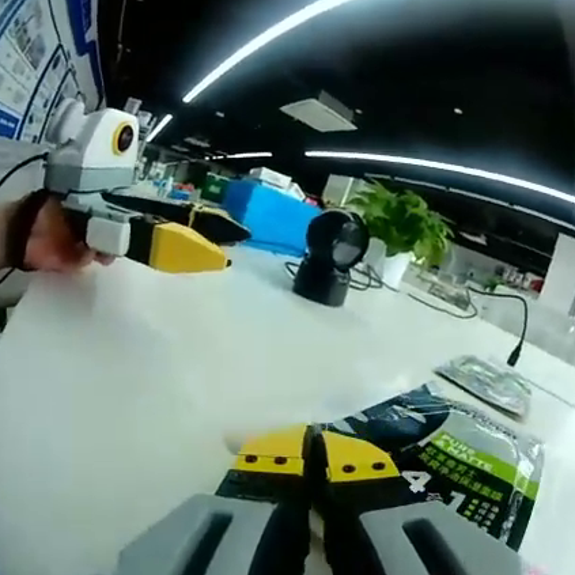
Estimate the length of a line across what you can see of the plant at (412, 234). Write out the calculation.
Physical span ≈ 33.4 cm
Edges: (365, 187), (439, 261)
Span in pixels = √((439 - 365)² + (261 - 187)²) = 105 px
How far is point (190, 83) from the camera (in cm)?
348.8
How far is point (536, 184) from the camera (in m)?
2.972
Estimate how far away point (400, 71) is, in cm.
229.1
